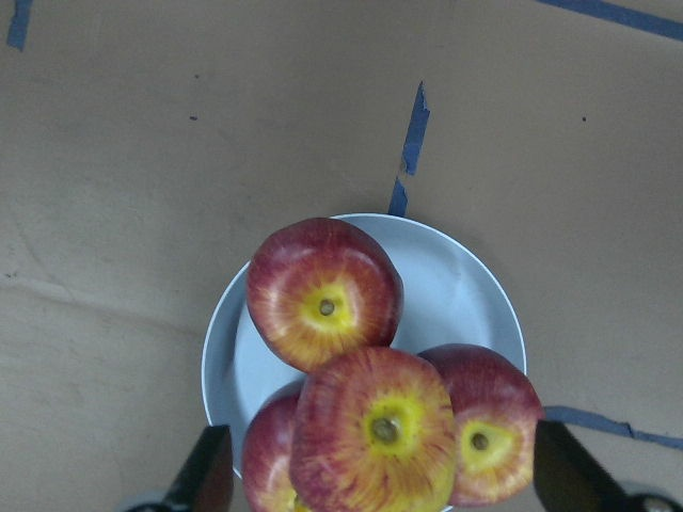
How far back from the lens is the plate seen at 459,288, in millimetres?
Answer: 285
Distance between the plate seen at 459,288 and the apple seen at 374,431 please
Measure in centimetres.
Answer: 13.1
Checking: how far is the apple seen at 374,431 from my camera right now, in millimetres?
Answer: 175
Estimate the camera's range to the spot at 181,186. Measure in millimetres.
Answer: 285
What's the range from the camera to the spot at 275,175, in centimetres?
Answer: 28.5
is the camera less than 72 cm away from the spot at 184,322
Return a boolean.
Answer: true
